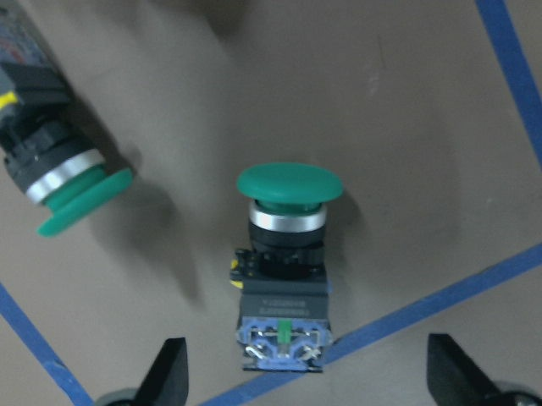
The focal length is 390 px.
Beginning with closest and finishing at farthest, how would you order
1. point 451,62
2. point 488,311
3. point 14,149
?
1. point 14,149
2. point 451,62
3. point 488,311

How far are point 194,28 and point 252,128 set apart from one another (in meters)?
0.04

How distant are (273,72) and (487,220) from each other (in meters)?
0.11

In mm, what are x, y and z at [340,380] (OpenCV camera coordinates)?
(33, 85, 190)

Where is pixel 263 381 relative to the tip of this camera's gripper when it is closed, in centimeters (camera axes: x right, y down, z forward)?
(-1.7, 2.8, 3.0)

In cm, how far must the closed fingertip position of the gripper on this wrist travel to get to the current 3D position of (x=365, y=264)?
4.5

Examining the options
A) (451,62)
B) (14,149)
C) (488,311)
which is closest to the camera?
(14,149)

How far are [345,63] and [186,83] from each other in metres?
0.06

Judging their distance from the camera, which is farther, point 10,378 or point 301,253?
point 10,378

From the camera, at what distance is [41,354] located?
0.18 metres

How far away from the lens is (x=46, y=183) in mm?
128

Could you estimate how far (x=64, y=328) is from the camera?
18.2 cm

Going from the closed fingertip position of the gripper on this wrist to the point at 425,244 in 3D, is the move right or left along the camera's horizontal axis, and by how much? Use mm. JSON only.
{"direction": "right", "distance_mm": 54}

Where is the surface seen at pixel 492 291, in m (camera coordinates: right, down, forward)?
(0.100, 0.040, 0.178)

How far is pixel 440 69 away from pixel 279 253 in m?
0.10

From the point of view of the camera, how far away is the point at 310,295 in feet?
0.48

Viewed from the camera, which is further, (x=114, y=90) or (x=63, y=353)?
(x=63, y=353)

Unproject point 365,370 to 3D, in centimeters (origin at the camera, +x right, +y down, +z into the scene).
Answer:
(4.4, 8.0, 18.8)

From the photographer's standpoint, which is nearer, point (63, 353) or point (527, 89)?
point (527, 89)

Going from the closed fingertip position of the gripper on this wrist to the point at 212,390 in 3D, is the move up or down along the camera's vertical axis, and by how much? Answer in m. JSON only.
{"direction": "down", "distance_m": 0.033}

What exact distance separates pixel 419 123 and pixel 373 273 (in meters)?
0.07

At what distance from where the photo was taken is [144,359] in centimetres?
18.6

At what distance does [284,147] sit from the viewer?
16.2 cm

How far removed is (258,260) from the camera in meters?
0.15

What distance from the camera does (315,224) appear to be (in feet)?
0.46

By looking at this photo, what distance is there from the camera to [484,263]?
0.17 meters
